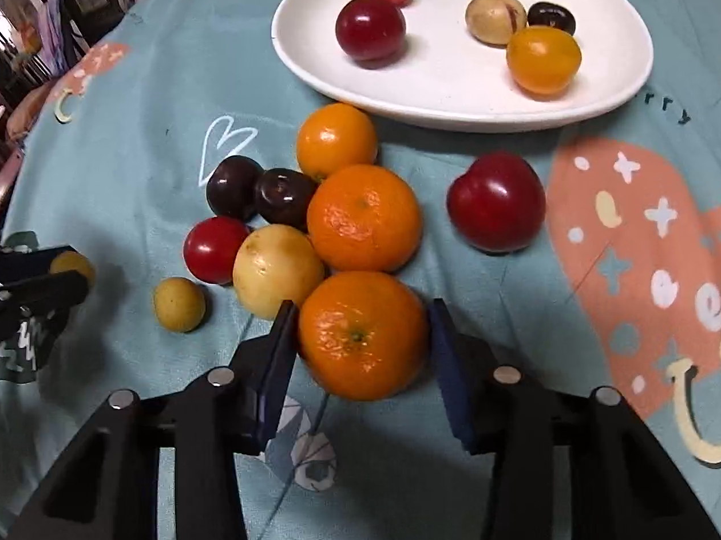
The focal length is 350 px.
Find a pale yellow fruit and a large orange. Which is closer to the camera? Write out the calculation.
Pale yellow fruit: at (278, 269), depth ≈ 12.2 cm
Large orange: at (364, 334), depth ≈ 10.0 cm
Compare the depths: 10.0 < 12.2
Closer to the camera: large orange
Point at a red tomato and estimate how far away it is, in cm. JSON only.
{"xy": [214, 248], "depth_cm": 14.1}
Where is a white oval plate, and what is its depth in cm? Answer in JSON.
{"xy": [616, 76], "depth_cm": 14.8}
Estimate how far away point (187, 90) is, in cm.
24.0
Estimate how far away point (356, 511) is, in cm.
10.0
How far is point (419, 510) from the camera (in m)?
0.096
